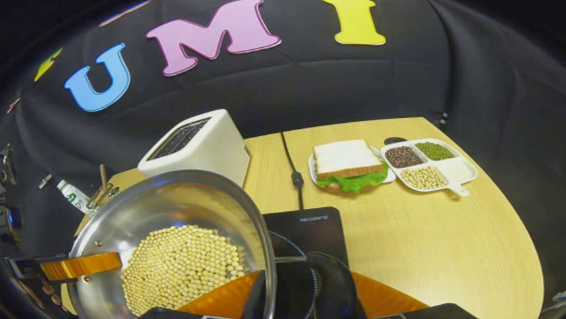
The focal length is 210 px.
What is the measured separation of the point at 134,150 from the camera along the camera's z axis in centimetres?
65.7

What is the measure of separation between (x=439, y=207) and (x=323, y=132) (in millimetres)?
316

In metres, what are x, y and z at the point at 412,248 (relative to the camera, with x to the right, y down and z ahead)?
(0.154, 0.110, 0.181)

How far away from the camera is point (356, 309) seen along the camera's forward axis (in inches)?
2.68

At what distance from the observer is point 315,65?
50.3cm

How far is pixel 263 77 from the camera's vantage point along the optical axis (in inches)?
20.82

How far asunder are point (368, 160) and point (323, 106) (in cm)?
36.2

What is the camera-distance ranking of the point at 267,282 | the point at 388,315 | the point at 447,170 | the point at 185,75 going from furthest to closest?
the point at 185,75
the point at 447,170
the point at 267,282
the point at 388,315

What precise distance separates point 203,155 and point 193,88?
1.325 ft

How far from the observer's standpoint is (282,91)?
22.06 inches

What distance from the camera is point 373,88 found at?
0.542 meters

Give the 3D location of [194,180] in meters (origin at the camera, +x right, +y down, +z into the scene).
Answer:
(-0.090, 0.020, 0.193)

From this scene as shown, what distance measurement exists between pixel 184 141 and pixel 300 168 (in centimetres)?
20.8

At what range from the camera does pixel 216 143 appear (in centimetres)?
30.8

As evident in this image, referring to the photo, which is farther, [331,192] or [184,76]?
[184,76]

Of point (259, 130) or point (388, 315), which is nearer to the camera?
point (388, 315)

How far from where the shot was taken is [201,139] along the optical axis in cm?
26.8

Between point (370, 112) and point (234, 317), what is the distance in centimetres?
67.1

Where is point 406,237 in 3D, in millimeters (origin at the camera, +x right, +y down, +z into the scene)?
(151, 100, 197)

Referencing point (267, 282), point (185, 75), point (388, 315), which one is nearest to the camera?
point (388, 315)

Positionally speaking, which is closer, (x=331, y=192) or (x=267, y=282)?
(x=267, y=282)

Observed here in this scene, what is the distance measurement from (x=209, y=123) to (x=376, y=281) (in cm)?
31.9

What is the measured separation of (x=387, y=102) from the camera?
571 mm
